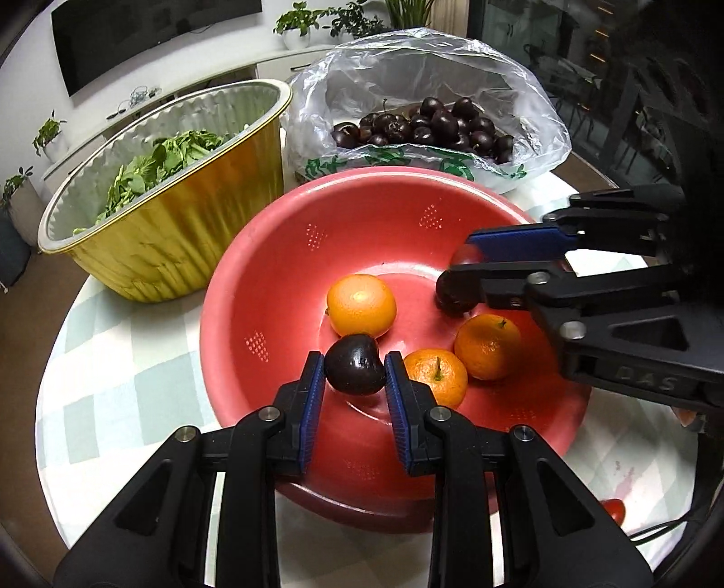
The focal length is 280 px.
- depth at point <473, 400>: 13.7 centimetres
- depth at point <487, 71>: 18.1 centimetres
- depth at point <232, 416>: 8.9 centimetres
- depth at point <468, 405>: 13.6 centimetres
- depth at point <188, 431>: 6.4 centimetres
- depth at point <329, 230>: 16.3 centimetres
